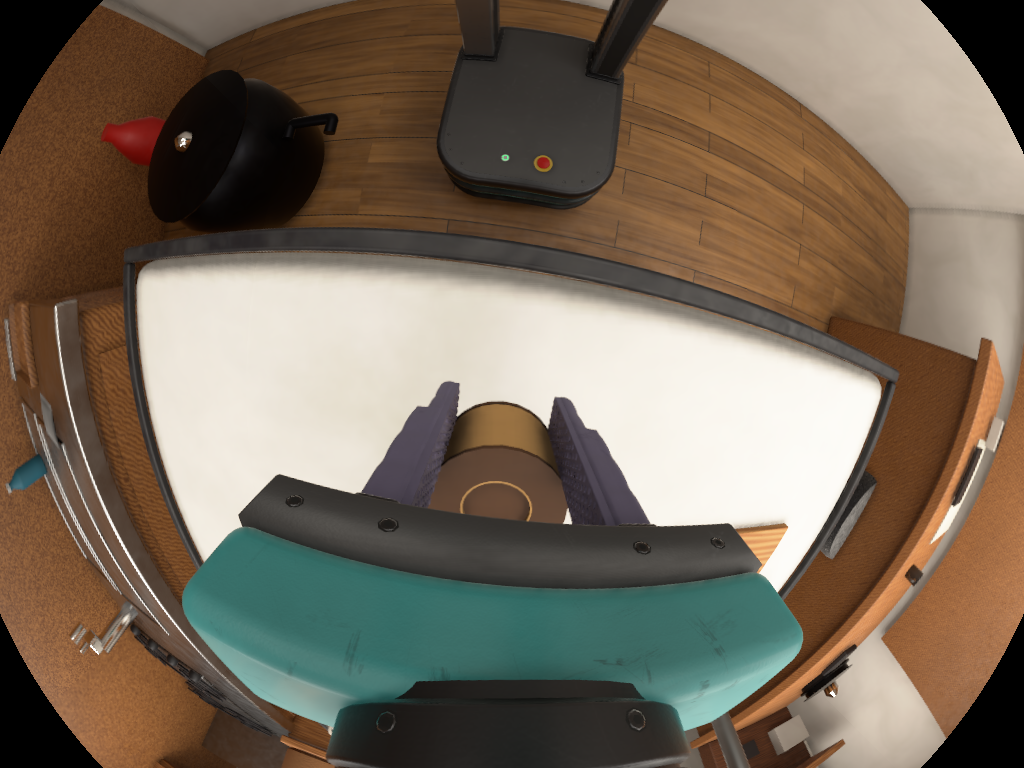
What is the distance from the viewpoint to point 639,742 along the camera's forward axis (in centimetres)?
2.3

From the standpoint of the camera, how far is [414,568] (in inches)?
2.23

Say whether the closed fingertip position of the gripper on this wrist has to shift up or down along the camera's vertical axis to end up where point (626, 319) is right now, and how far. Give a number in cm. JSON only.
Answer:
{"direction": "up", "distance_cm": 6.7}

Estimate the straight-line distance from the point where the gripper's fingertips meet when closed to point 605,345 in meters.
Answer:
0.110

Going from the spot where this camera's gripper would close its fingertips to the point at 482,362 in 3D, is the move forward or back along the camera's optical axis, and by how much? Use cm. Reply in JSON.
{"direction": "forward", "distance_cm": 6.1}

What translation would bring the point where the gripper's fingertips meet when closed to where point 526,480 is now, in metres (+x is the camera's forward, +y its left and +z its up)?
(-0.053, -0.011, -0.031)

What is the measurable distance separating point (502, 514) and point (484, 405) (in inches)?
2.67

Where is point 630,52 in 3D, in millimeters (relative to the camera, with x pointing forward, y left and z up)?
(501, -288, 804)

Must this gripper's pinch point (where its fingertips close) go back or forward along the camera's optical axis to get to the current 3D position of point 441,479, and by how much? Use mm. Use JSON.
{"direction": "back", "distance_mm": 54}

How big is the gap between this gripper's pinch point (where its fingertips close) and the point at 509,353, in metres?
0.071

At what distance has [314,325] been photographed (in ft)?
0.838

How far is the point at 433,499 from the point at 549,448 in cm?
6.8

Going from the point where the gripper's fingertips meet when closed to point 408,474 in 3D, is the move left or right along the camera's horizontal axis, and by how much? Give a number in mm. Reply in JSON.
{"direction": "left", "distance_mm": 29}

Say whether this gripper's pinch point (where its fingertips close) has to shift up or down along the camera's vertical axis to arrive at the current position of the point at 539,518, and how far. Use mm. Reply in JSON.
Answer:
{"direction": "down", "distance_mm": 54}

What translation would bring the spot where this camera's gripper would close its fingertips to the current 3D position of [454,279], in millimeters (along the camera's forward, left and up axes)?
(45, 40, 96)

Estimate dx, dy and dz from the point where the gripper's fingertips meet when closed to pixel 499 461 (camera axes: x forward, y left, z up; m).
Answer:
(-0.056, 0.001, -0.021)

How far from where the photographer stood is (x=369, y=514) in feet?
0.222

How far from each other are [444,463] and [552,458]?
57 mm

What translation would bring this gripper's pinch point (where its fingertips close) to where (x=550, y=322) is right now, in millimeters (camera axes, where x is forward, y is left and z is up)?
(53, -34, 63)

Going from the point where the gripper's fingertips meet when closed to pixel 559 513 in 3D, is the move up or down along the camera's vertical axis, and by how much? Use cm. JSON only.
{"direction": "down", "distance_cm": 5.1}
